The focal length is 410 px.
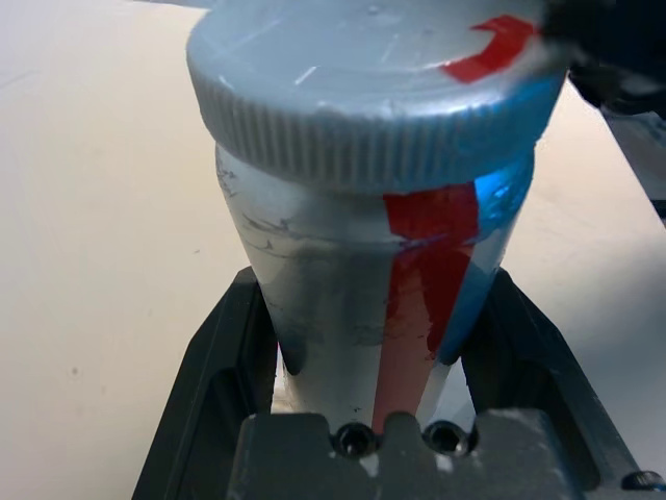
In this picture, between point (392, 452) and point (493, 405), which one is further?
point (493, 405)

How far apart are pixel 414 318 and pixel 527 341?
0.025 metres

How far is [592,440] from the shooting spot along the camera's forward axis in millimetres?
65

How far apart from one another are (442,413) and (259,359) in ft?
0.431

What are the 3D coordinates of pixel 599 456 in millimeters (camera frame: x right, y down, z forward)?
(41, 32, 63)

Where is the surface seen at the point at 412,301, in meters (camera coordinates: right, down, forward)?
(0.014, 0.009, 0.072)

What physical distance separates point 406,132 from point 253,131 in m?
0.020

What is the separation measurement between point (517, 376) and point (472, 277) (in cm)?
2.3

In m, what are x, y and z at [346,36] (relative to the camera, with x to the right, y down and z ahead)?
(0.002, -0.031, 0.058)

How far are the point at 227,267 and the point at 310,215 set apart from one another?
0.660 ft

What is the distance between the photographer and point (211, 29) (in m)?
0.061

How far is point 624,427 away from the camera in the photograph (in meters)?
0.196

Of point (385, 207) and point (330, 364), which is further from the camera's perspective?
point (330, 364)

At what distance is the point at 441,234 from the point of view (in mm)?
62

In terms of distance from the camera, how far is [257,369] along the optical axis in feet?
0.296

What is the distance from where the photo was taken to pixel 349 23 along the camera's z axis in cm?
6.0

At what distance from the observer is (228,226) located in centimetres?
28.0

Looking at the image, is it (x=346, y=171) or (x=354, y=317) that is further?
(x=354, y=317)

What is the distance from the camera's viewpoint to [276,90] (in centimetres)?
5.1

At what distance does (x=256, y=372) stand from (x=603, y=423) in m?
0.066

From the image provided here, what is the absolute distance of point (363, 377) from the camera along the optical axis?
8.9 cm
